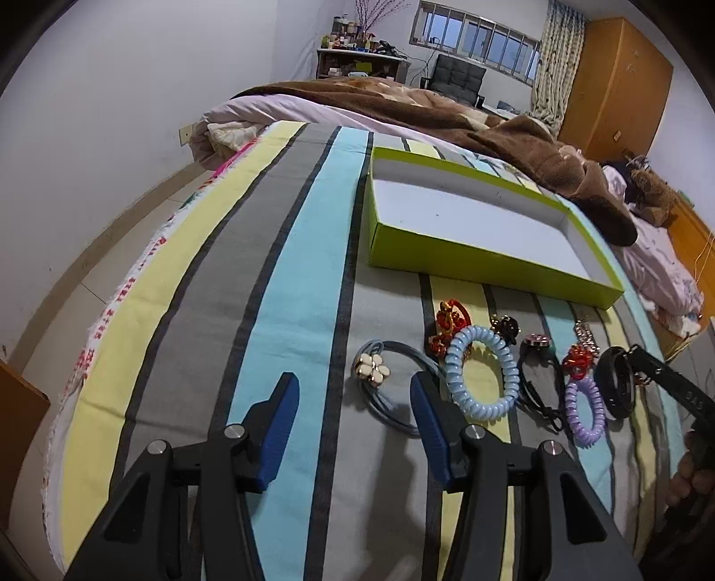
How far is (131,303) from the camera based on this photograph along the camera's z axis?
133 millimetres

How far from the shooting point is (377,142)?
332 millimetres

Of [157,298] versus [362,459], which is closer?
[362,459]

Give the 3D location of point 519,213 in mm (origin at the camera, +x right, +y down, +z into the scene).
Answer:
(205, -115, 278)

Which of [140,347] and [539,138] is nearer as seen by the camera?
[140,347]

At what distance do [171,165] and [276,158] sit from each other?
1.188 meters

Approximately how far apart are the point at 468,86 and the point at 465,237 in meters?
2.519

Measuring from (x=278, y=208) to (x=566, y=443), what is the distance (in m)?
0.272

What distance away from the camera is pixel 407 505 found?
0.320 feet

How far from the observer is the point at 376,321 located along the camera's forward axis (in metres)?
0.156

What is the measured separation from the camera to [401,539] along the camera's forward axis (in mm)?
87

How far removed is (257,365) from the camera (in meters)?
0.129

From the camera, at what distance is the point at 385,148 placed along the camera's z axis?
0.248 m

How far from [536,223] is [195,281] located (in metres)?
0.359

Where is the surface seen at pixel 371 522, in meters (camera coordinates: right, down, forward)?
(0.008, 0.092, 0.091)

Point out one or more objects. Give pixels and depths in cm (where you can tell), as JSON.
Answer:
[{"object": "green box", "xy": [483, 224], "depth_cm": 24.1}, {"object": "flower hair tie", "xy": [373, 369]}]

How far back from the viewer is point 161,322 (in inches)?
5.16

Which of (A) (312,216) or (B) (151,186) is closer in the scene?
(A) (312,216)
